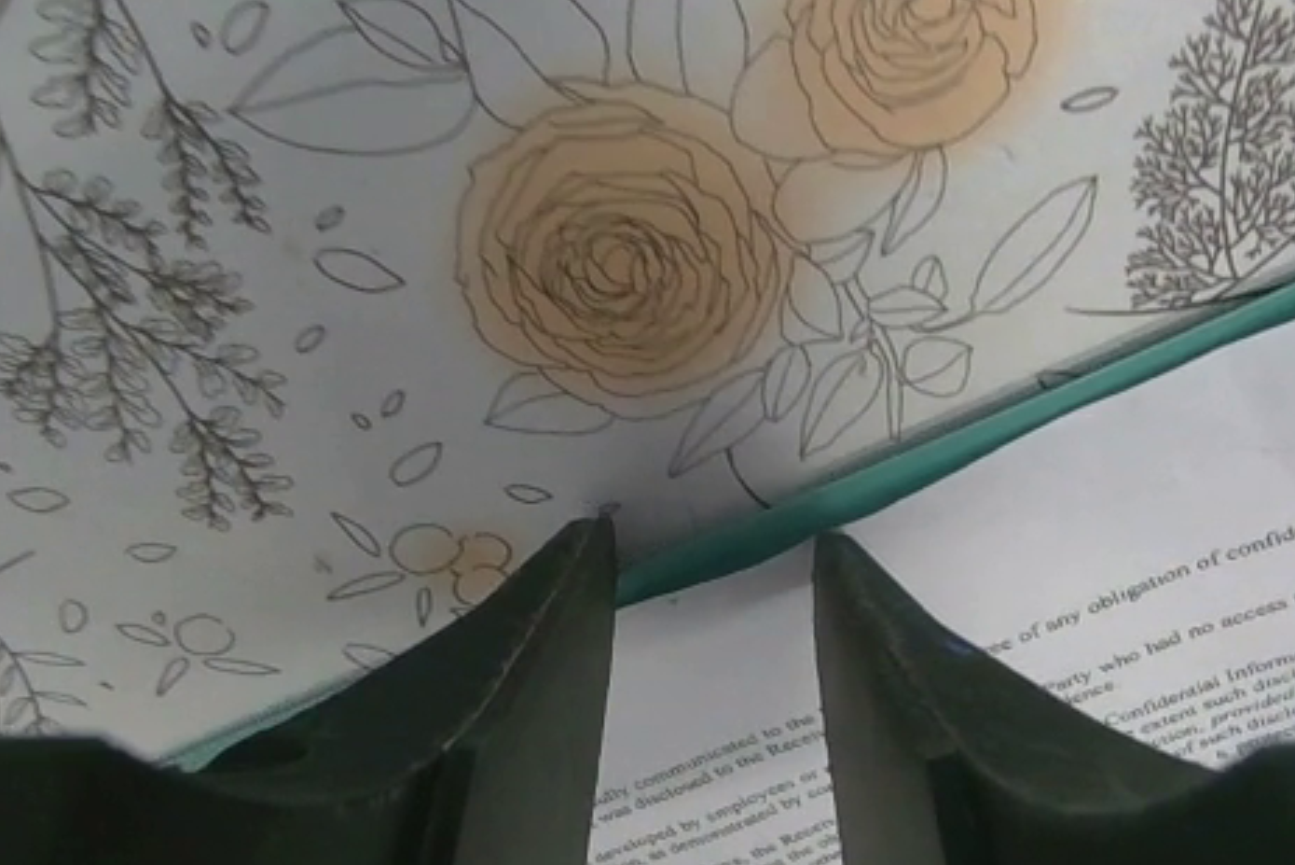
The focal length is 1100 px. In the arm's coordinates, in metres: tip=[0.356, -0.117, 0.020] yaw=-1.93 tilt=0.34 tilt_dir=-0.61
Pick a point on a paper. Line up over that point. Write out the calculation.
Paper: at (1288, 538)
Spot straight below the gripper: (709, 533)
Gap right in the picture ≈ 0.085 m
Gap up in the picture ≈ -0.004 m
Picture right, in the arm's axes = (cos(yaw), sin(yaw)) = (cos(-1.93), sin(-1.93)) = (-0.352, -0.936)
Picture up, in the arm's axes = (-sin(yaw), cos(yaw)) = (0.936, -0.352)
Move = gap right × picture right + gap up × picture up = 0.085 × (-0.352, -0.936) + (-0.004) × (0.936, -0.352) = (-0.034, -0.078) m
New position = tip + move = (0.356, -0.117) + (-0.034, -0.078) = (0.322, -0.195) m
Distance to move = √((-0.034)² + (-0.078)²) = 0.085 m
Already lined up (within 0.02 m)? 0.085 ≥ 0.02, so no
